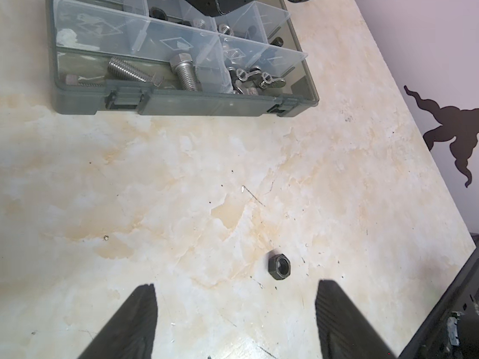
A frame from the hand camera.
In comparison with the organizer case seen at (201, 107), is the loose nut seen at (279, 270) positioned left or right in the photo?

right

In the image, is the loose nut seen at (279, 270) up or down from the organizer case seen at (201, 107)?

down

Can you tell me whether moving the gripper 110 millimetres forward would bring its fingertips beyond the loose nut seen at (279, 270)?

no

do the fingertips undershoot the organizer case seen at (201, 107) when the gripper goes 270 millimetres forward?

no

